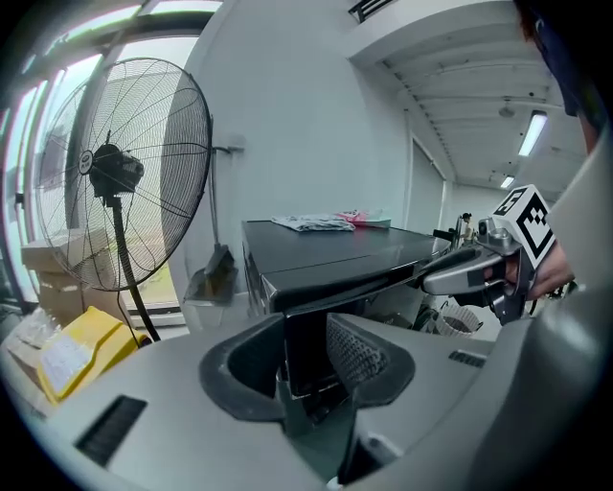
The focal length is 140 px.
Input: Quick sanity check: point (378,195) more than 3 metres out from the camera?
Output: no
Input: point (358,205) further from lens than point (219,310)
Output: yes
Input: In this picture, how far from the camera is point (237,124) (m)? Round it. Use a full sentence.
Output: The distance between the camera and point (237,124) comes out to 0.60 metres.
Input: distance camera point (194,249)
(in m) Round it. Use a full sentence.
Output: The camera sees point (194,249) at a depth of 0.64 metres.
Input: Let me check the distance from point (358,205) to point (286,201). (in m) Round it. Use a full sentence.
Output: A straight line from point (358,205) to point (286,201) would be 0.70 metres long.
